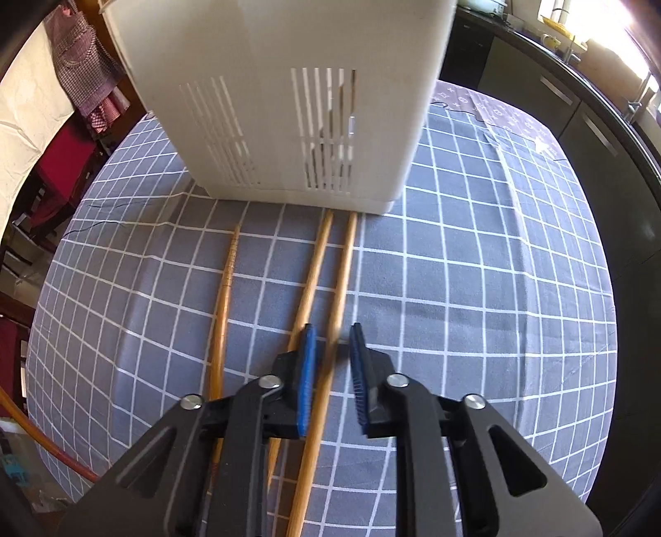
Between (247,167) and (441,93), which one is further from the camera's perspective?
(441,93)

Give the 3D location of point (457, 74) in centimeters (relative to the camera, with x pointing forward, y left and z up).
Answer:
(71.2, -53.9, 82.4)

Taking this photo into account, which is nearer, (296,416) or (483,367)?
(296,416)

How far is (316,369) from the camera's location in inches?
4.80

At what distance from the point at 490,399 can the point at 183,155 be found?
0.230 metres

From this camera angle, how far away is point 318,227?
0.507 ft

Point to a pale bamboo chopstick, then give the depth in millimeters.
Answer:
[343,273], 140 millimeters

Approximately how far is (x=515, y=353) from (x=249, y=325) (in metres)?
0.159

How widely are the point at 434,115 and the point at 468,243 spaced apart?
150 millimetres

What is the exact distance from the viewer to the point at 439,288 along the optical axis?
13.7 centimetres

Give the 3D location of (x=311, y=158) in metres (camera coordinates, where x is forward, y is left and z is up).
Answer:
(0.118, 0.008, 0.057)

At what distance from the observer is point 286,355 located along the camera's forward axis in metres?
0.098

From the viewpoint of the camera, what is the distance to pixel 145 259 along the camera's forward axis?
151 mm

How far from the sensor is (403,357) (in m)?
0.124

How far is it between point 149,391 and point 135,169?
21.8 centimetres

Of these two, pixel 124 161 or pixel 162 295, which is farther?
pixel 124 161

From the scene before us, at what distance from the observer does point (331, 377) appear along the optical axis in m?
0.120

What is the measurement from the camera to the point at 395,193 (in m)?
0.134
